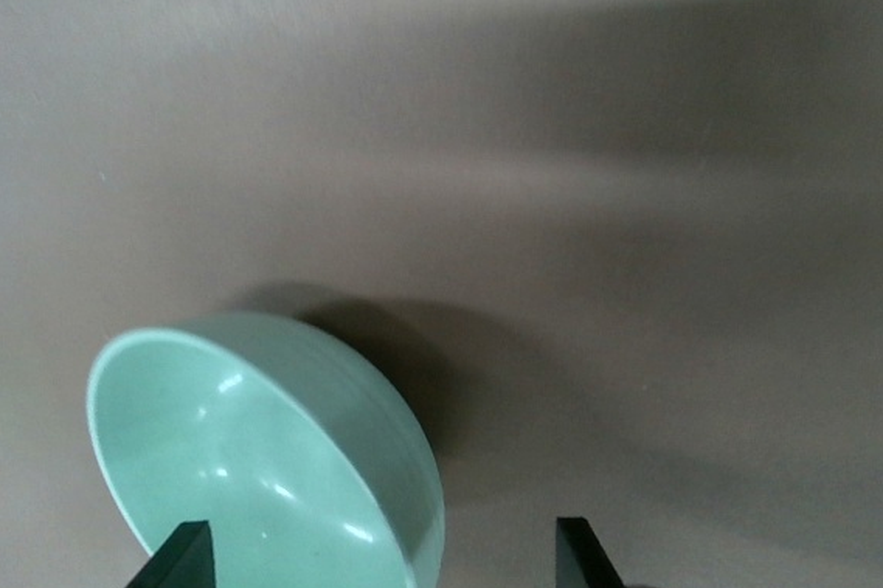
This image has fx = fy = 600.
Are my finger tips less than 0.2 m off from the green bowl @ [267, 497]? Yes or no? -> Yes
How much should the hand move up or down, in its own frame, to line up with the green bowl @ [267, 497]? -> Down: 0.027 m
